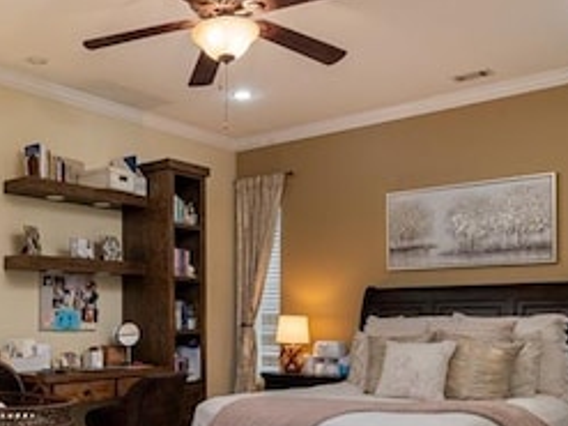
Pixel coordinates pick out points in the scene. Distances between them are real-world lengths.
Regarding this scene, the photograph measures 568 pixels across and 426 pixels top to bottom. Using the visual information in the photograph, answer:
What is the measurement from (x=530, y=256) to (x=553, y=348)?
2.76ft

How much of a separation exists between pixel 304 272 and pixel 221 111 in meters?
1.58

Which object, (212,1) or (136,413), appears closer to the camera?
(212,1)

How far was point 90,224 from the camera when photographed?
5.17 meters

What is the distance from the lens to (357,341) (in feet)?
16.3

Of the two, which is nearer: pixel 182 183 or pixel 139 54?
pixel 139 54

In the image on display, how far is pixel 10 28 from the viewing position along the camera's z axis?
12.8 feet

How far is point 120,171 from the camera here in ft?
16.7

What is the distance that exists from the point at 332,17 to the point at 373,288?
232cm

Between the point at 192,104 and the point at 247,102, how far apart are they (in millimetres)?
446

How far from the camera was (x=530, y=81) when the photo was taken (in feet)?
16.8

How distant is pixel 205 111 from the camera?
5.71 meters

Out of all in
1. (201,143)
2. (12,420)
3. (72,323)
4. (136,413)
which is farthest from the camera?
(201,143)

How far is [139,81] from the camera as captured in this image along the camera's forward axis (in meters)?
4.87

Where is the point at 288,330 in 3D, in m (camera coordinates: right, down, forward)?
(0.02, 1.01, 5.67)

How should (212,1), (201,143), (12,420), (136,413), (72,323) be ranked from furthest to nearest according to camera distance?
(201,143) > (72,323) > (136,413) > (12,420) > (212,1)

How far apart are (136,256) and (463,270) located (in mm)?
2537

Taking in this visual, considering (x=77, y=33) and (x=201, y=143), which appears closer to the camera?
(x=77, y=33)

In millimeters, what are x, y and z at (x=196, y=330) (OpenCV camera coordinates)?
(-744, 984, 5459)

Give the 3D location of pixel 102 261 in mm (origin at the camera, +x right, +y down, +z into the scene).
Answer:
(-1378, 366, 4893)

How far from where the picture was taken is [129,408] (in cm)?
411

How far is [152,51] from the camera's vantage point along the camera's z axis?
4.31 metres

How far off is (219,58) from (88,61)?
1.71 metres
